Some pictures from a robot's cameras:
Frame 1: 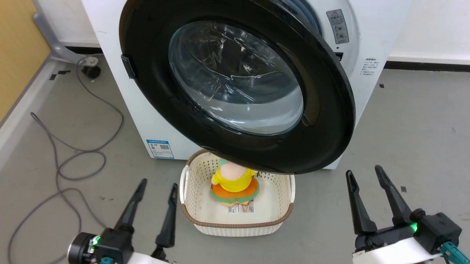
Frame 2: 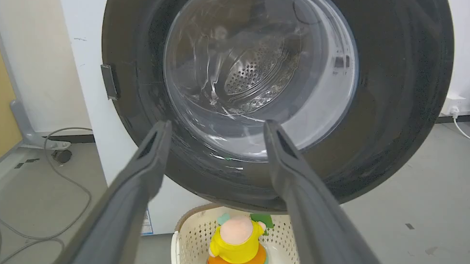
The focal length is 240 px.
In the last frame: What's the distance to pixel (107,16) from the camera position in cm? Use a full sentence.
Pixel (107,16) lies at roughly 33.3 cm from the camera.

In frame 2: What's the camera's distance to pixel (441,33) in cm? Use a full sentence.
The scene depth at pixel (441,33) is 25.8 cm.

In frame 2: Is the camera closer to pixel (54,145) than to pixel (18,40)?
No

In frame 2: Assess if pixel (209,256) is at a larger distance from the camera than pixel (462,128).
No

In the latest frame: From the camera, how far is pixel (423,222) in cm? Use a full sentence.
The distance between the lens and pixel (423,222) is 73.5 cm.

